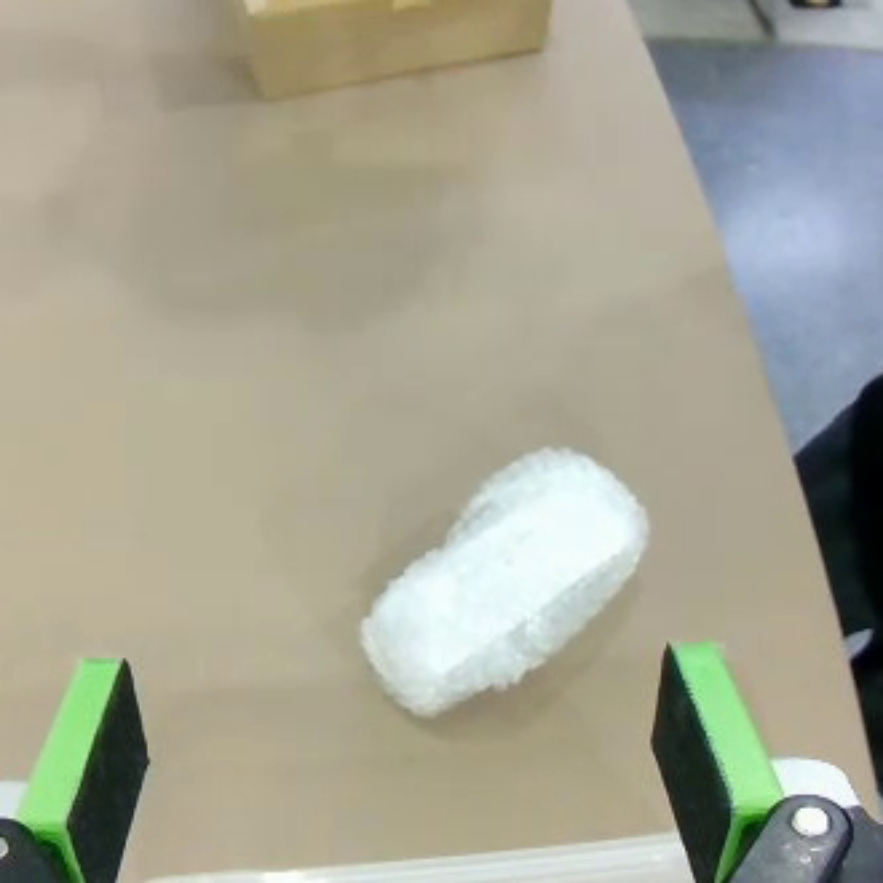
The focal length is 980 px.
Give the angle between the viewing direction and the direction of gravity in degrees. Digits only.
28

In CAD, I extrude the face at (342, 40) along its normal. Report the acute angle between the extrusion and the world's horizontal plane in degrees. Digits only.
0

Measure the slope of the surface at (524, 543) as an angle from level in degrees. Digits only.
8

